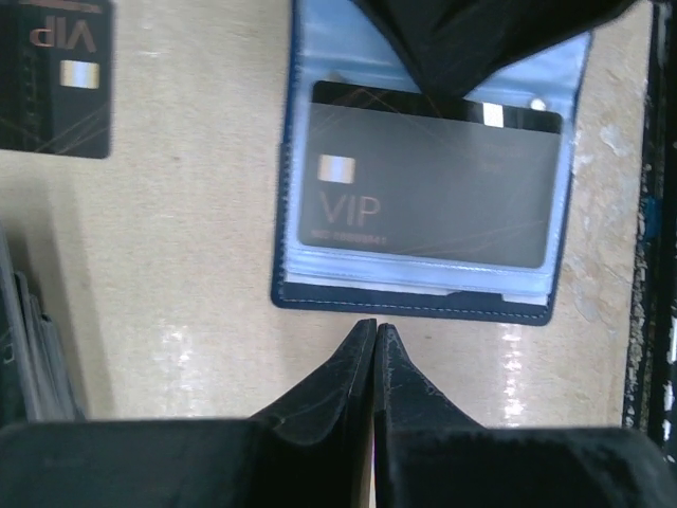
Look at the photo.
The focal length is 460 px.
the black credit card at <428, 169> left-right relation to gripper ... right
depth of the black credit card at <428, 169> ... 153 mm
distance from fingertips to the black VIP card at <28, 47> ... 151 mm
